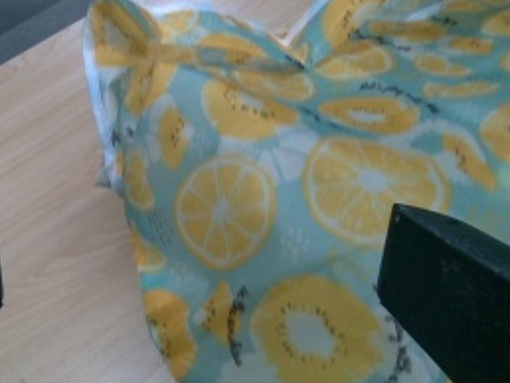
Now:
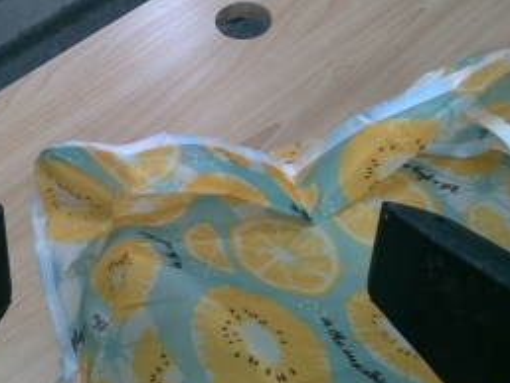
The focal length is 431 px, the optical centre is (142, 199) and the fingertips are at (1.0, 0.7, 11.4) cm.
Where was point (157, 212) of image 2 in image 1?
[178, 56]
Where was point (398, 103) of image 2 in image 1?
out of view
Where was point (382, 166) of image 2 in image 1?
[355, 16]
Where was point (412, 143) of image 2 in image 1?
out of view
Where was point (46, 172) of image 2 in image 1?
[101, 13]
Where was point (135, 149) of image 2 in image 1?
[164, 10]
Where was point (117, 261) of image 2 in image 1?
[146, 73]
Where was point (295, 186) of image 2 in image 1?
[289, 49]
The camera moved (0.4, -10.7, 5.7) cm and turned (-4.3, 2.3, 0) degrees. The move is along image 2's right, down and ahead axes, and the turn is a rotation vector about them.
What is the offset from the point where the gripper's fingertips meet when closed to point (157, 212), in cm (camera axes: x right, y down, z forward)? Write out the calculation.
Match in image 1: (178, 56)
Lens distortion: small
Without the rotation = (178, 56) rotated by (4.3, -2.3, 0) degrees = (161, 20)
Shift in y = 20 - 212 = -192 px
Pixels from centre = 20 - 199 = -179 px
Depth = (focal length * move down - pixels from centre * move ahead) / shift = (431 * (-10.7) - (-179) * 5.7) / (-192) = (-4611.7 - (-1020.3)) / (-192) = -3591.4 / (-192) = 18.7 cm
Right of the camera = (x - centre x) * depth / focal length = (157 - 142) * 18.7 / 431 = 0.7 cm
Down from the camera = (y - centre y) * depth / focal length = (212 - 199) * 18.7 / 431 = 0.6 cm
Offset = (right, down, depth) - fingertips = (0.7, 0.6, 18.7) - (1.0, 0.7, 11.4) = (-0.3, -0.1, 7.3) cm
Would closing now pinch that exact spot? no
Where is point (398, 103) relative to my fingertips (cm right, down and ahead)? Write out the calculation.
Match in image 1: out of view, so can't triangulate
Depth by eye: about 18.8 cm
Right of the camera = (x - centre x) * depth / focal length = (398 - 142) * 18.8 / 431 = 11.2 cm
Down from the camera = (y - centre y) * depth / focal length = (103 - 199) * 18.8 / 431 = -4.2 cm
Offset = (right, down, depth) - fingertips = (11.2, -4.2, 18.8) - (1.0, 0.7, 11.4) = (10.2, -4.9, 7.4) cm
Would closing now pinch that exact spot? no
